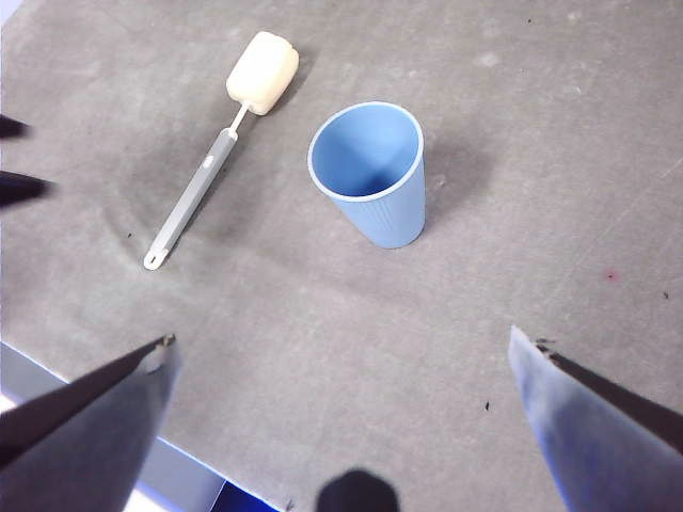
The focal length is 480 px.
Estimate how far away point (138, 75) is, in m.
0.614
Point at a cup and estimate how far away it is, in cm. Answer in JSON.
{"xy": [366, 164], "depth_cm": 40.1}
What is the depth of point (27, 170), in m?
0.601
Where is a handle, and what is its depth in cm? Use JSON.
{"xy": [226, 139], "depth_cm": 50.9}
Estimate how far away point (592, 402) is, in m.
0.098
